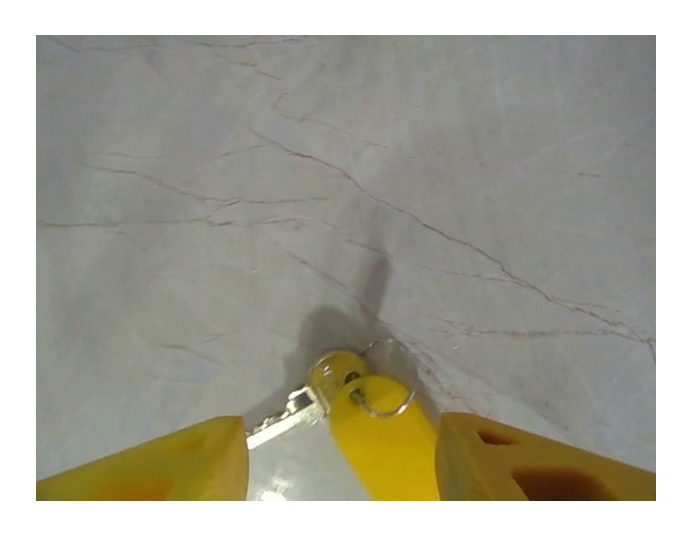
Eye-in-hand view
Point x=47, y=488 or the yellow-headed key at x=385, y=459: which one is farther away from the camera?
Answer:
the yellow-headed key at x=385, y=459
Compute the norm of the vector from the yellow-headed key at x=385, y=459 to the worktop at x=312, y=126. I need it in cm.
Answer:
8.1 centimeters
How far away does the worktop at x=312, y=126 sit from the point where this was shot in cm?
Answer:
12.8 centimeters
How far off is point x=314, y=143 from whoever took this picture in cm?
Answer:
12.8 centimeters
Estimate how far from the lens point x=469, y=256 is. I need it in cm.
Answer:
12.2 centimeters
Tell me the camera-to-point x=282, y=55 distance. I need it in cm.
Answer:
12.9 centimeters
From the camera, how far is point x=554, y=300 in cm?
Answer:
11.9 centimeters
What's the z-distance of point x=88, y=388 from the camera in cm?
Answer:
14.4 centimeters
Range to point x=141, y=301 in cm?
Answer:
13.9 centimeters
